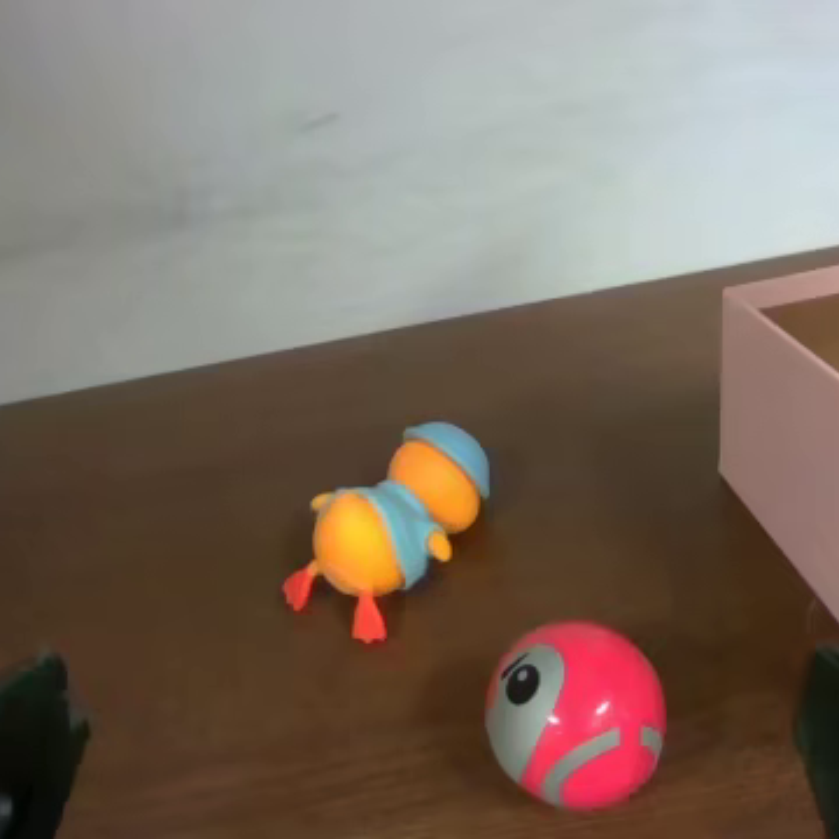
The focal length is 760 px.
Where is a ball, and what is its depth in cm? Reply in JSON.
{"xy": [574, 707], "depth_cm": 22.5}
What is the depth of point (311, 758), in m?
0.288
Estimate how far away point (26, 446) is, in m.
0.561
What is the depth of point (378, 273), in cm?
60.8
